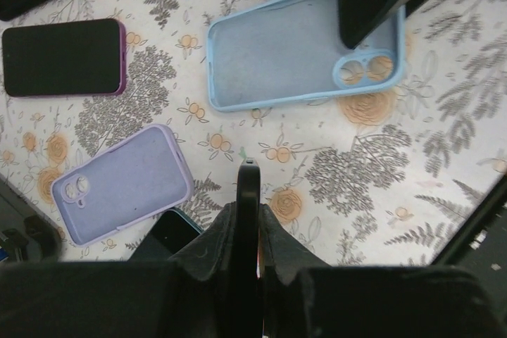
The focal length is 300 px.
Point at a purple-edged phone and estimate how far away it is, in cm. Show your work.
Pixel: (63, 56)
Edges: (63, 22), (65, 95)
Size in the image = √((65 - 63)² + (95 - 22)²) = 73 px
Real size ≈ 7.1 cm
Depth = focal length × real size / size in the image = 300 × 7.1 / 73 = 29.2 cm
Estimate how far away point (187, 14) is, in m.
0.269
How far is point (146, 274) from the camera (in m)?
0.034
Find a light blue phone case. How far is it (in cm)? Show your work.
Pixel: (299, 56)
Edges: (207, 62), (404, 35)
Size in the image = √((404 - 207)² + (62 - 35)²) = 199 px
Real size ≈ 15.7 cm
Depth = focal length × real size / size in the image = 300 × 15.7 / 199 = 23.7 cm
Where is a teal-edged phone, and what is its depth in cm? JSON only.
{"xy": [169, 236], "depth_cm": 28.0}
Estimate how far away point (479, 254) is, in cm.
21.8
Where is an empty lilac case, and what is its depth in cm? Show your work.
Pixel: (123, 183)
Edges: (106, 151), (139, 222)
Size in the image = √((139 - 106)² + (222 - 151)²) = 78 px
Real size ≈ 7.7 cm
Depth = focal length × real size / size in the image = 300 × 7.7 / 78 = 29.6 cm
